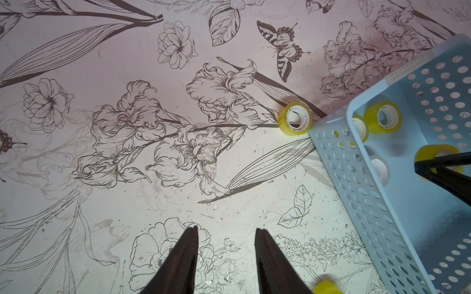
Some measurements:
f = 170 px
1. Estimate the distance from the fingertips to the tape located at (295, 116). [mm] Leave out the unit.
211
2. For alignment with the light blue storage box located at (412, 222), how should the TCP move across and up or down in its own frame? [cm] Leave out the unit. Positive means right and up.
(+30.4, -14.2)
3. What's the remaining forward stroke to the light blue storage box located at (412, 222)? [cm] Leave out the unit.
12.5
